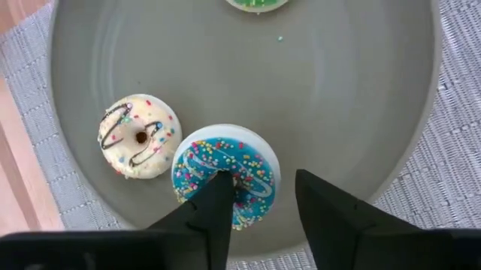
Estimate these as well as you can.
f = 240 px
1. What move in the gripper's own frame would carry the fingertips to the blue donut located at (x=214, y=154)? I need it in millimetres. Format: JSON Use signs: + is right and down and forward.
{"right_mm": -21, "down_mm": -15, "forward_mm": -9}
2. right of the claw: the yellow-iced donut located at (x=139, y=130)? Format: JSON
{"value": false}
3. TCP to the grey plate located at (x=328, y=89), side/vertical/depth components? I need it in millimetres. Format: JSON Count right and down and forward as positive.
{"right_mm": 35, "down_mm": -34, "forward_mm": 31}
